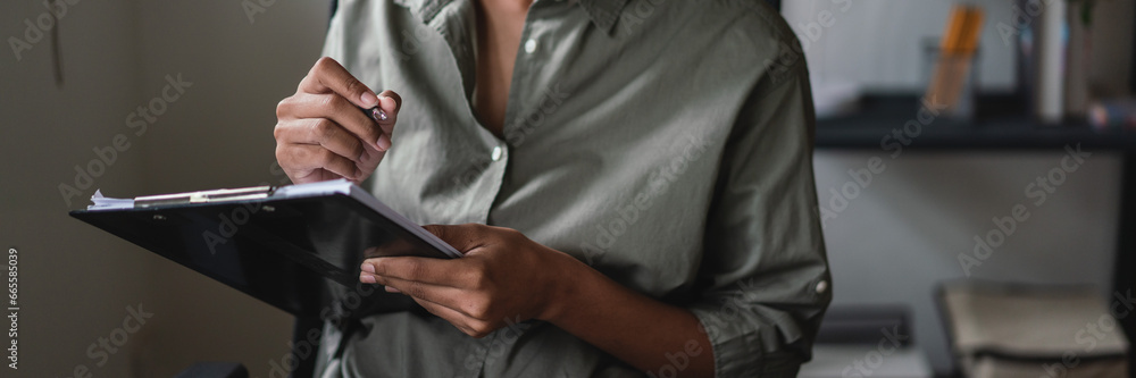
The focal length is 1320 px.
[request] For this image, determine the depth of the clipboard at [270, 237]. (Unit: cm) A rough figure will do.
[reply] 89
